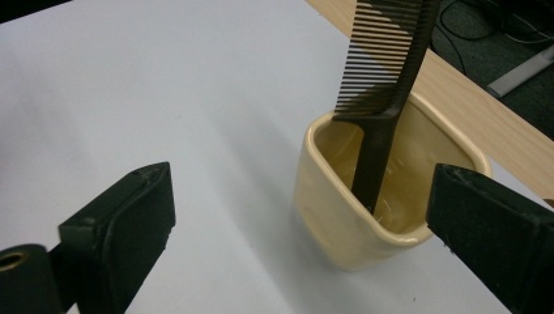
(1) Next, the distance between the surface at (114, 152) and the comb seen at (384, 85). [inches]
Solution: 9.8 in.
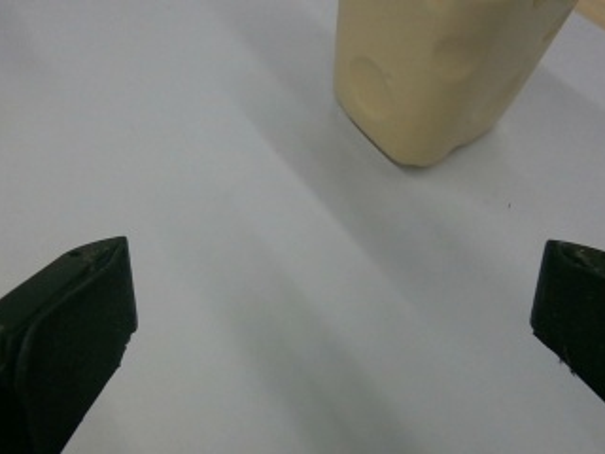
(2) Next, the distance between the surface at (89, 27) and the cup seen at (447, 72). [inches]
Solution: 10.2 in.
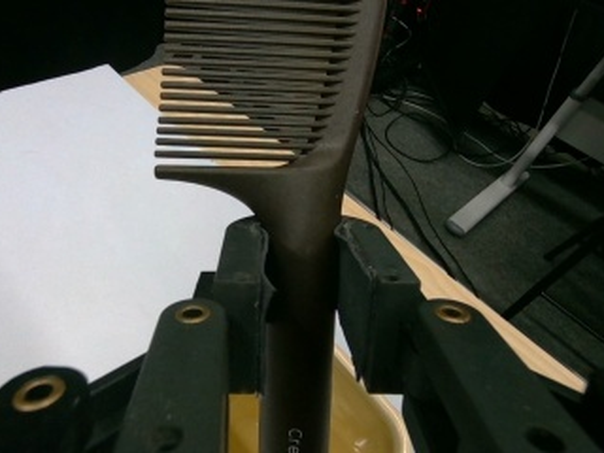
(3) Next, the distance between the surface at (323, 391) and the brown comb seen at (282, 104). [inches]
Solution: 2.9 in.
